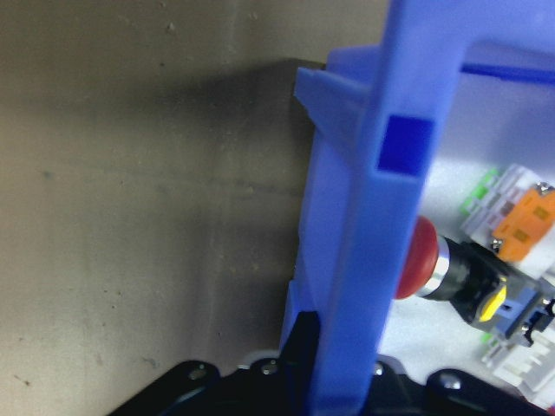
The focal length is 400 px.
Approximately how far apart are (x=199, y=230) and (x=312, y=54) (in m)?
0.108

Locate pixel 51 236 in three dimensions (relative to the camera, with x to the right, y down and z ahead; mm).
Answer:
(-119, 14, 207)

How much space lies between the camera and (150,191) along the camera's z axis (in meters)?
0.206

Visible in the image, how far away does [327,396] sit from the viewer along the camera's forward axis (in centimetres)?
9.9

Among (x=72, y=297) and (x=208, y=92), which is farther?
(x=72, y=297)

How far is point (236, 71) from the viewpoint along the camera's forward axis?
0.191 metres

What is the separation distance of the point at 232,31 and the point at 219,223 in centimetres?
9.6

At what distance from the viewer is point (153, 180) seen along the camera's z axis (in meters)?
0.205

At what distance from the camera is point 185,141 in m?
0.200

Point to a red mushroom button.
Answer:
(415, 269)

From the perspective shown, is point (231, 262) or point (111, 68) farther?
point (231, 262)

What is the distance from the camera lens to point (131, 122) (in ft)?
0.635

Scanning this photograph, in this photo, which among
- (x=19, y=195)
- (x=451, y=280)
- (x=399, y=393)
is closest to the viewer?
(x=399, y=393)

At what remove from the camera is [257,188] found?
21.3 centimetres

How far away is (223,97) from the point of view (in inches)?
7.66

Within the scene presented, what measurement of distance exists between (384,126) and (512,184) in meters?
0.150

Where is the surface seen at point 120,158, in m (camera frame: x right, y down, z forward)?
(-0.079, -0.025, 0.199)
